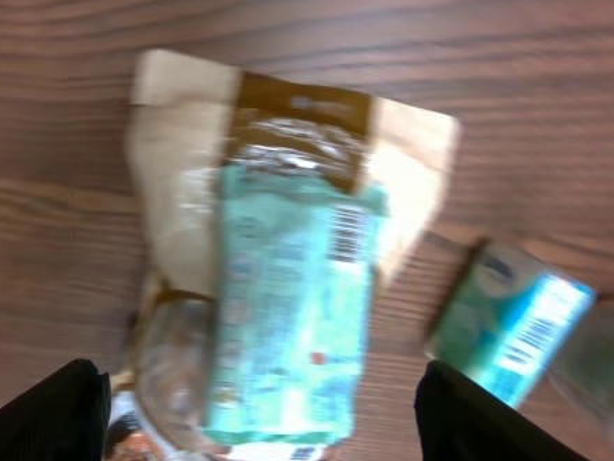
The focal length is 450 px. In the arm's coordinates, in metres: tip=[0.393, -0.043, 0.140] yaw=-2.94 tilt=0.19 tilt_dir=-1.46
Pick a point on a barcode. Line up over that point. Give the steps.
Barcode: pixel (349, 217)
Spot straight below the gripper: (242, 242)
Gap right in the picture ≈ 0.048 m
Gap up in the picture ≈ 0.009 m
Picture right, in the arm's axes = (cos(yaw), sin(yaw)) = (cos(-2.94), sin(-2.94)) = (-0.980, -0.200)
Picture up, in the arm's axes = (-sin(yaw), cos(yaw)) = (0.200, -0.980)
Move = gap right × picture right + gap up × picture up = 0.048 × (-0.980, -0.200) + 0.009 × (0.200, -0.980) = (-0.045, -0.018) m
Target = tip + move = (0.393, -0.043) + (-0.045, -0.018) = (0.348, -0.061) m
Distance to move = √((-0.045)² + (-0.018)²) = 0.048 m
Lined up to begin with (within 0.02 m)? 0.048 ≥ 0.02, so no
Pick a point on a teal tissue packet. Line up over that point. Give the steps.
Teal tissue packet: pixel (299, 229)
Spot straight below the gripper: (242, 242)
Gap right in the picture ≈ 0.025 m
Gap up in the picture ≈ 0.004 m
Picture right, in the arm's axes = (cos(yaw), sin(yaw)) = (cos(-2.94), sin(-2.94)) = (-0.980, -0.200)
Picture up, in the arm's axes = (-sin(yaw), cos(yaw)) = (0.200, -0.980)
Move = gap right × picture right + gap up × picture up = 0.025 × (-0.980, -0.200) + 0.004 × (0.200, -0.980) = (-0.024, -0.009) m
Target = tip + move = (0.393, -0.043) + (-0.024, -0.009) = (0.369, -0.052) m
Distance to move = √((-0.024)² + (-0.009)²) = 0.026 m
Lined up to begin with (within 0.02 m)? 0.026 ≥ 0.02, so no
